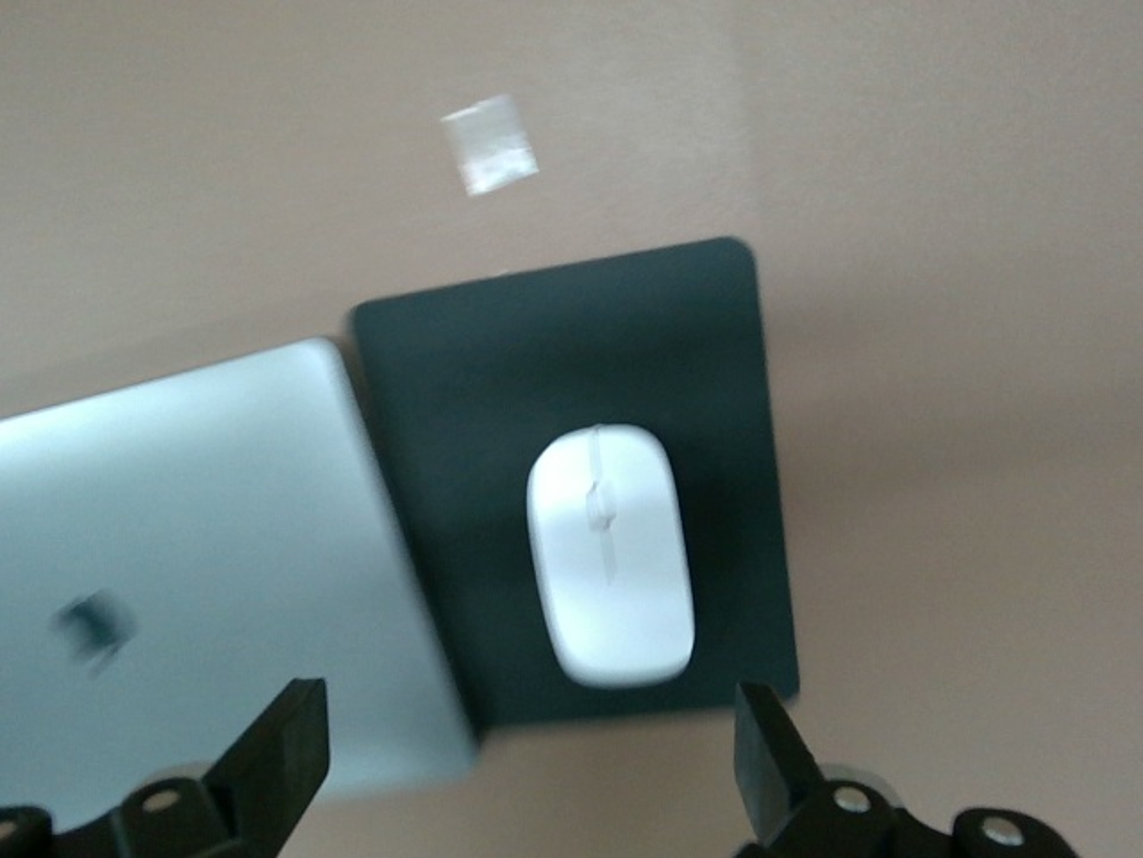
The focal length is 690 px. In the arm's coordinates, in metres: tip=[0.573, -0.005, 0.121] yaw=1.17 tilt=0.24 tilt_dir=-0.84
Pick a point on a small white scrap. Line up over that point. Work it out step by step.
Small white scrap: pixel (486, 133)
Spot straight below the gripper: (582, 499)
Gap right in the picture: about -0.035 m
Gap up in the picture: about 0.139 m
Picture right, in the arm's axes = (cos(yaw), sin(yaw)) = (cos(1.17), sin(1.17)) = (0.390, 0.921)
Picture up, in the arm's axes = (-sin(yaw), cos(yaw)) = (-0.921, 0.390)
Move = gap right * picture right + gap up * picture up = -0.035 * (0.390, 0.921) + 0.139 * (-0.921, 0.390) = (-0.142, 0.022) m
New position = tip + move = (0.573, -0.005) + (-0.142, 0.022) = (0.431, 0.017) m
Length of the move = sqrt((-0.142)^2 + 0.022^2) = 0.144 m
Lined up to begin with (within 0.02 m)? 0.144 >= 0.02, so no
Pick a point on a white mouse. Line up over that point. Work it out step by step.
White mouse: pixel (609, 553)
Spot straight below the gripper: (582, 499)
Gap right in the picture: about 0.011 m
Gap up in the picture: about -0.021 m
Picture right, in the arm's axes = (cos(yaw), sin(yaw)) = (cos(1.17), sin(1.17)) = (0.390, 0.921)
Picture up, in the arm's axes = (-sin(yaw), cos(yaw)) = (-0.921, 0.390)
Move = gap right * picture right + gap up * picture up = 0.011 * (0.390, 0.921) + (-0.021) * (-0.921, 0.390) = (0.024, 0.002) m
New position = tip + move = (0.573, -0.005) + (0.024, 0.002) = (0.597, -0.003) m
Length of the move = sqrt(0.024^2 + 0.002^2) = 0.024 m
Lined up to begin with (within 0.02 m)? 0.024 >= 0.02, so no
